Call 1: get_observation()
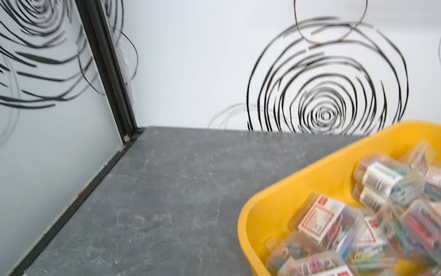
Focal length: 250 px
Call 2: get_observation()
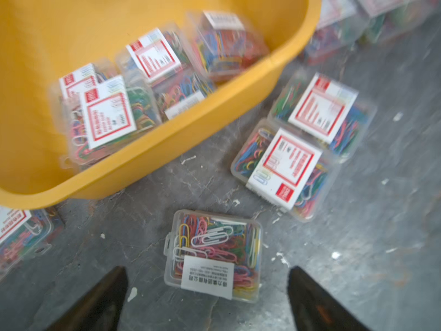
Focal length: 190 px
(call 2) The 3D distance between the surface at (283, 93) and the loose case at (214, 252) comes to 5.3 inches.
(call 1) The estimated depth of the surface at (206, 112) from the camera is 22.0 inches.
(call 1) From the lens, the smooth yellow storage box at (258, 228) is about 10.2 inches away.
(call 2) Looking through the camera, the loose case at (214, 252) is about 5.2 inches away.
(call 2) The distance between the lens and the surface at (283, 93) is 6.5 inches.
